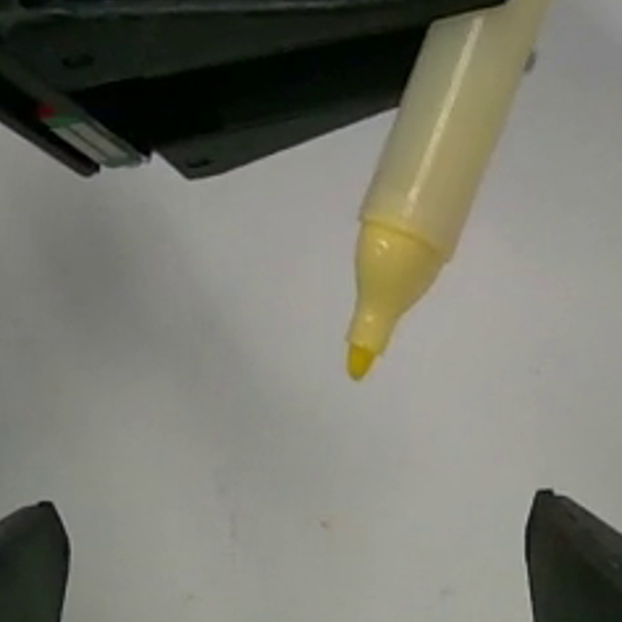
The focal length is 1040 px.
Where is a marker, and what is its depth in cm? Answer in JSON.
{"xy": [457, 103], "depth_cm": 16.7}
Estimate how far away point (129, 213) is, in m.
0.525
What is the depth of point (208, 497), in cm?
44.1
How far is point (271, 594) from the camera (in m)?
0.414
